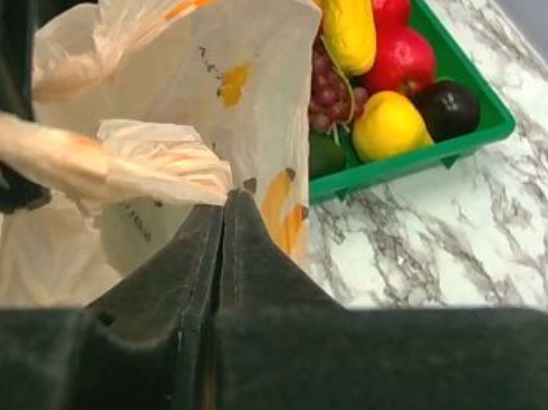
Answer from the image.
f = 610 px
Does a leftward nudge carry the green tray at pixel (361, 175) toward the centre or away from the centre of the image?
toward the centre
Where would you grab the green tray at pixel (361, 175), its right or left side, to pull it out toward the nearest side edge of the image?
right
